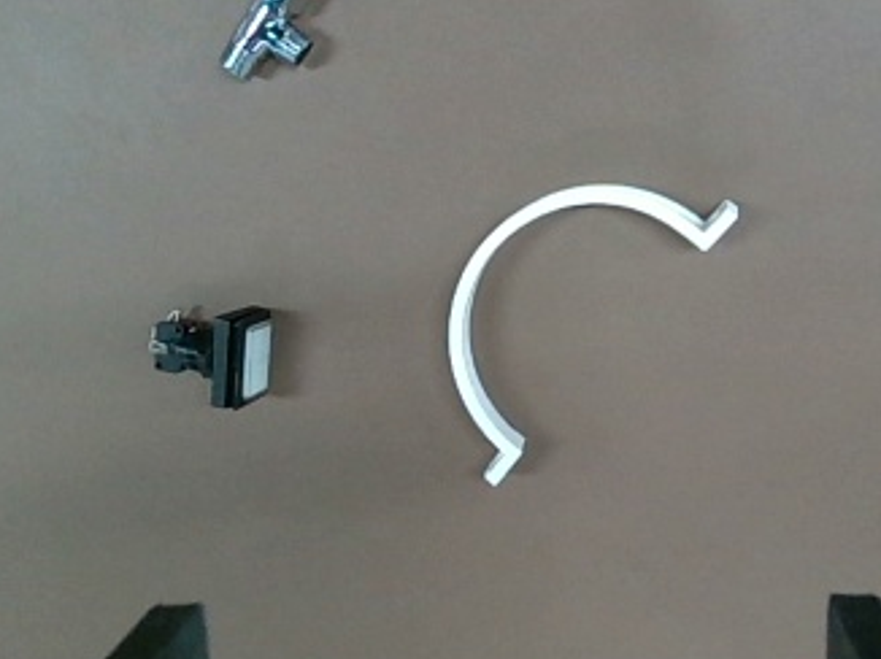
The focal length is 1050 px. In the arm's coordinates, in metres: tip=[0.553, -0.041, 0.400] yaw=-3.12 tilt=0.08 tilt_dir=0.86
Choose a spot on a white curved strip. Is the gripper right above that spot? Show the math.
White curved strip: at (698, 228)
Spot straight below the gripper: (611, 228)
Error right in the picture ≈ 0.046 m
Error up in the picture ≈ 0.003 m
Picture right, in the arm's axes = (cos(yaw), sin(yaw)) = (cos(-3.12), sin(-3.12)) = (-1.000, -0.022)
Picture up, in the arm's axes = (-sin(yaw), cos(yaw)) = (0.022, -1.000)
Move = error right × picture right + error up × picture up = 0.046 × (-1.000, -0.022) + 0.003 × (0.022, -1.000) = (-0.046, -0.004) m
Goal = tip + move = (0.553, -0.041) + (-0.046, -0.004) = (0.507, -0.045) m
Distance to move = √((-0.046)² + (-0.004)²) = 0.046 m
Lined up (within 0.02 m)? 0.046 ≥ 0.02, so no
